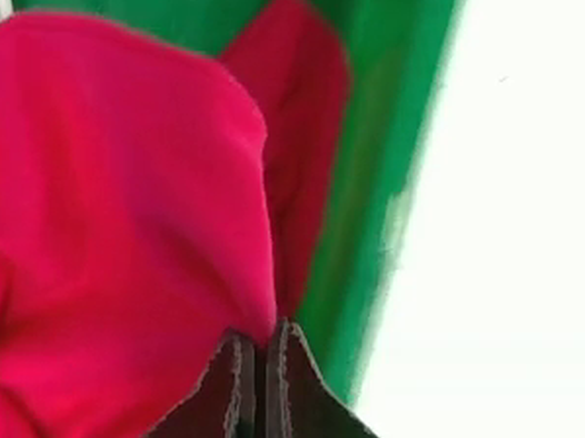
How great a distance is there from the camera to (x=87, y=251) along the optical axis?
19.7cm

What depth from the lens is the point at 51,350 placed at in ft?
0.667

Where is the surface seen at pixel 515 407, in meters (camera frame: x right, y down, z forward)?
(0.090, 0.076, 0.309)

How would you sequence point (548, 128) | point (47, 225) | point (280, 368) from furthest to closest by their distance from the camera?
point (548, 128) → point (47, 225) → point (280, 368)

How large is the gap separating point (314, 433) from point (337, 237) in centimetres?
15.5

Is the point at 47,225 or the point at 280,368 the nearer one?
the point at 280,368

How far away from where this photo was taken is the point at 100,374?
200 mm

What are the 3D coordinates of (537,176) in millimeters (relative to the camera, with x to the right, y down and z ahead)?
(93, -16, 294)

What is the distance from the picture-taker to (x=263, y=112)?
0.861 ft

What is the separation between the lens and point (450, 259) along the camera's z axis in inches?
11.64

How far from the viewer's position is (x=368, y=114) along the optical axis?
236 mm

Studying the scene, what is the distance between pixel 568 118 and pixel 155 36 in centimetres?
15.6

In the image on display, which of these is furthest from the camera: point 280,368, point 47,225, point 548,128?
point 548,128

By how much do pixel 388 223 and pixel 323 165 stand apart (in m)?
0.040

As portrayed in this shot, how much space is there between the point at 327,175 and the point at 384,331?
3.00 inches

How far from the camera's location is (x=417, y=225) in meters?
0.292

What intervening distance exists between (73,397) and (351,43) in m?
0.143

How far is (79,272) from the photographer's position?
199 mm

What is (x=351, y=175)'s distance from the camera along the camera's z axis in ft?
0.791

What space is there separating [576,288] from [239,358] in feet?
0.720

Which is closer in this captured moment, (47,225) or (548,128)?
(47,225)

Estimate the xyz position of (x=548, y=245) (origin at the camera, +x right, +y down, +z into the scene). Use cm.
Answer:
(9.9, 1.0, 29.9)
